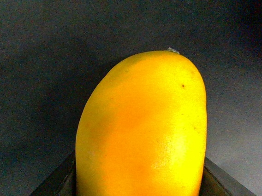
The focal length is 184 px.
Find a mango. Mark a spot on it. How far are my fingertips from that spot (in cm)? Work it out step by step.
Where the fingertips would meet: pixel (129, 153), depth ≈ 10.0 cm
Mango: pixel (144, 143), depth ≈ 6.6 cm
Forward = object depth − fingertip depth = 6.6 − 10.0 = -3.4 cm
Right of the fingertips ≈ 0.3 cm
Down from the fingertips ≈ -1.1 cm
Straight-line distance = √(forward² + right² + down²) = √((-3.4)² + 0.3² + (-1.1)²) = 3.6 cm
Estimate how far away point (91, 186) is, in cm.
7.1
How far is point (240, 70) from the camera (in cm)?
11.9
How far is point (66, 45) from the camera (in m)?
0.13
